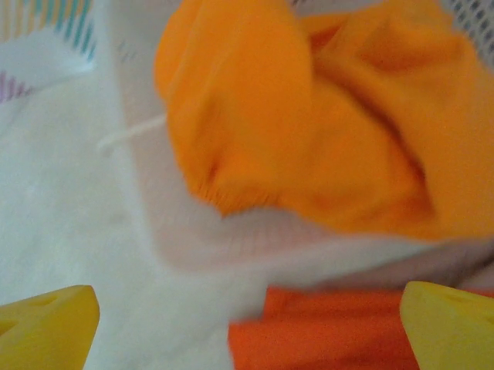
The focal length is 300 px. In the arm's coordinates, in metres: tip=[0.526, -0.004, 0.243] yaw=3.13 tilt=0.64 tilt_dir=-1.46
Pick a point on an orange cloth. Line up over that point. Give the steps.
Orange cloth: at (350, 121)
Where the gripper would land: (263, 267)
Gap right in the image ≈ 0.045 m
Gap up in the image ≈ 0.073 m
Image right, in the arm's axes = (cos(yaw), sin(yaw)) = (cos(3.13), sin(3.13)) = (-1.000, 0.012)
Image up, in the arm's axes = (-sin(yaw), cos(yaw)) = (-0.012, -1.000)
Move = gap right × image right + gap up × image up = 0.045 × (-1.000, 0.012) + 0.073 × (-0.012, -1.000) = (-0.046, -0.072) m
Target = tip + move = (0.526, -0.004) + (-0.046, -0.072) = (0.480, -0.076) m
Distance to move = √((-0.046)² + (-0.072)²) = 0.085 m
Already lined up (within 0.02 m)? 0.085 ≥ 0.02, so no
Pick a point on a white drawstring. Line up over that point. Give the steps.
White drawstring: at (117, 138)
Where the gripper would land: (263, 267)
Gap right in the image ≈ -0.108 m
Gap up in the image ≈ 0.096 m
Image right, in the arm's axes = (cos(yaw), sin(yaw)) = (cos(3.13), sin(3.13)) = (-1.000, 0.012)
Image up, in the arm's axes = (-sin(yaw), cos(yaw)) = (-0.012, -1.000)
Move = gap right × image right + gap up × image up = -0.108 × (-1.000, 0.012) + 0.096 × (-0.012, -1.000) = (0.107, -0.097) m
Target = tip + move = (0.526, -0.004) + (0.107, -0.097) = (0.633, -0.101) m
Distance to move = √(0.107² + (-0.097)²) = 0.144 m
Already lined up (within 0.02 m)? 0.144 ≥ 0.02, so no
